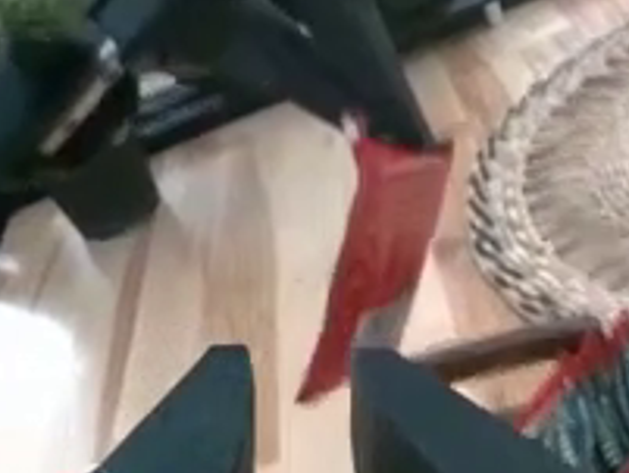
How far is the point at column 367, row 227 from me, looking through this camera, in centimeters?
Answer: 24.9 centimeters
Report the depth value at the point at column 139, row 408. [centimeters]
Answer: 50.7 centimeters
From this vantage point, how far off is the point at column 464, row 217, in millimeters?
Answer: 542 millimeters
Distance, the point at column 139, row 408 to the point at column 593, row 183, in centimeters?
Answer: 25.0 centimeters
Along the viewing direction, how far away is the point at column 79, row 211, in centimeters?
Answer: 67.9 centimeters
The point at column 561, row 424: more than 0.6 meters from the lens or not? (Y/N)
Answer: N
